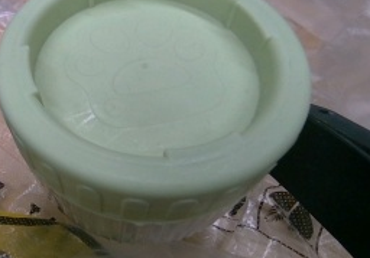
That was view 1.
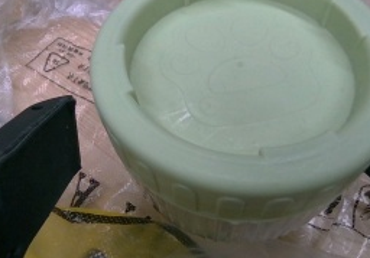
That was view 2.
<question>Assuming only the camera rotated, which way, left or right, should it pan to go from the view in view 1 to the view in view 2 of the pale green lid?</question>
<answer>left</answer>
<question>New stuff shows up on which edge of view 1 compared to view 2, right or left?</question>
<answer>right</answer>
